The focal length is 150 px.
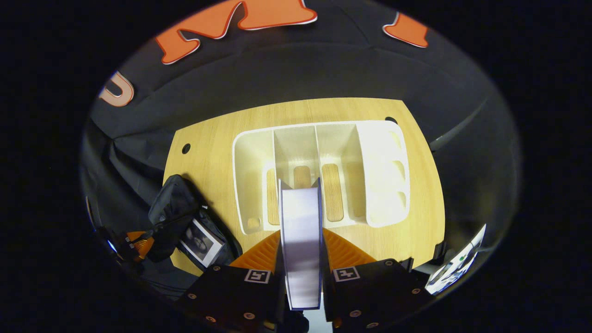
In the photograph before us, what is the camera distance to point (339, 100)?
19.44 inches

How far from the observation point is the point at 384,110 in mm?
458

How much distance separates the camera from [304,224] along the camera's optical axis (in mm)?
118

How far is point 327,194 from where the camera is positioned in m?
0.396

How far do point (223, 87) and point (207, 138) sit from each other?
10.68 inches

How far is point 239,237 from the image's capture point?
396 mm

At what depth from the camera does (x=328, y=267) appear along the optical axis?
7.6 centimetres

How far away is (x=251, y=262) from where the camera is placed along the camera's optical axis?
0.083 metres

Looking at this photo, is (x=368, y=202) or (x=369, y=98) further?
(x=369, y=98)

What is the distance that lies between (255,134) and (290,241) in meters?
0.239

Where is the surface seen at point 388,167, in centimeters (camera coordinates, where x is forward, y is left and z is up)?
(25.1, -17.9, 0.7)

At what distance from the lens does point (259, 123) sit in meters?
0.511

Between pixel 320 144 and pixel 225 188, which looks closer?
pixel 320 144

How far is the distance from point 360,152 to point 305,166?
7.66 inches

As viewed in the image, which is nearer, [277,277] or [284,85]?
[277,277]

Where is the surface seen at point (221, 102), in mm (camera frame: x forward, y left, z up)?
(443, 278, 287)

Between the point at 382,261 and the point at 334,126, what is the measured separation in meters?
0.260
